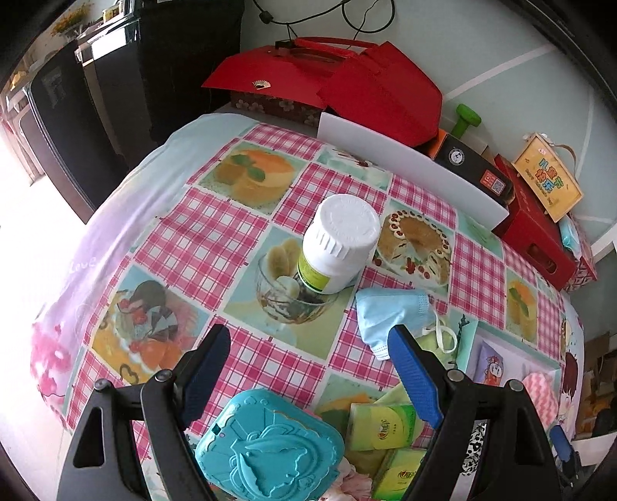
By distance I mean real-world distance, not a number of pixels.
how far pixel 415,266 from pixel 448,293
Round it. Reply in plain English. The straight-line distance between pixel 415,266 and pixel 448,293 is 6 cm.
In this picture, how far from the camera is pixel 233,224? Round it. Reply in plain English. The scene depth at pixel 233,224 is 27 cm.
Pixel 297,182 or pixel 448,293: which one is nearer the camera? Reply in plain English. Of pixel 297,182 and pixel 448,293, the lower depth value goes to pixel 448,293.
hey which is further back, pixel 236,360 or pixel 415,266
Reply in plain English. In this photo, of pixel 236,360 and pixel 415,266, the more distant one is pixel 415,266.
